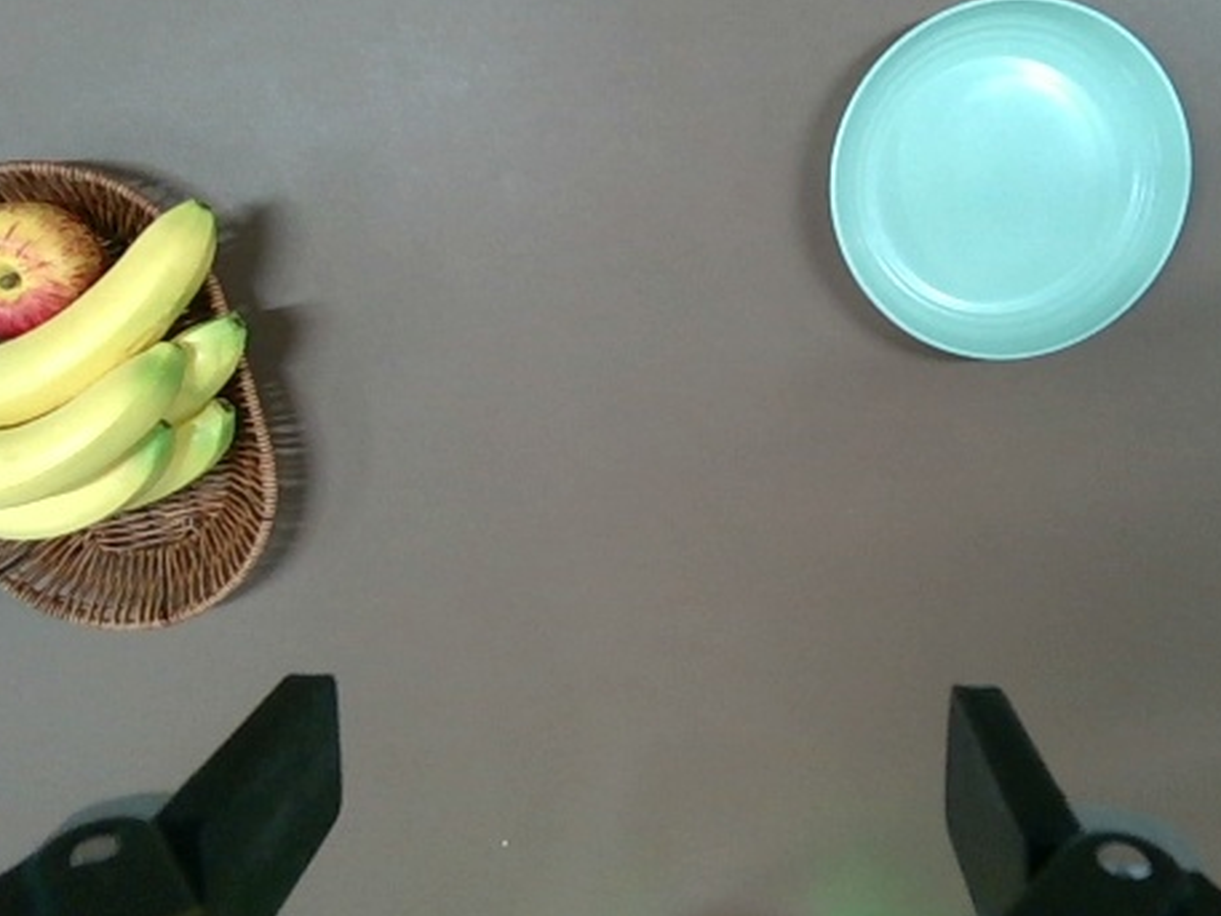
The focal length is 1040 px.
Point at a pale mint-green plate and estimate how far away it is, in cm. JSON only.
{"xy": [1011, 180], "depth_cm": 58.8}
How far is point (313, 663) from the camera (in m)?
0.66
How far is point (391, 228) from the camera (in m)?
0.60
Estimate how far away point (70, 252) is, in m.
0.55
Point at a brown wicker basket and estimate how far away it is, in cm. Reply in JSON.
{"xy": [145, 556], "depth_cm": 63.1}
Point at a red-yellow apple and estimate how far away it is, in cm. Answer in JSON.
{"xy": [17, 263], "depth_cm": 53.8}
